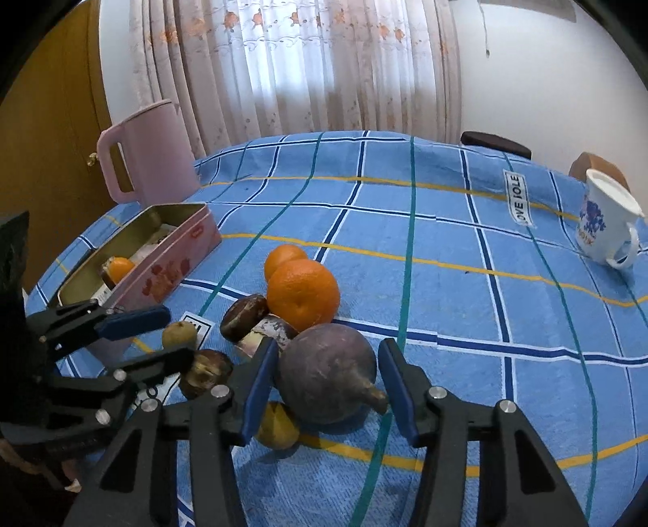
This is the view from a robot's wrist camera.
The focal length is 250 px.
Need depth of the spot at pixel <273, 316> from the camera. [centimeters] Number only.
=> 14.0
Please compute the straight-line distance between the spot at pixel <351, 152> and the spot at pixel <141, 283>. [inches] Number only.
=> 13.0
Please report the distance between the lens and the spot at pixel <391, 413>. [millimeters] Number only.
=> 117
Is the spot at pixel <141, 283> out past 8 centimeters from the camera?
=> Yes
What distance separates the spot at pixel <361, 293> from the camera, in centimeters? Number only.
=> 18.5
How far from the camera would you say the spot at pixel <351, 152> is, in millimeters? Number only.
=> 347
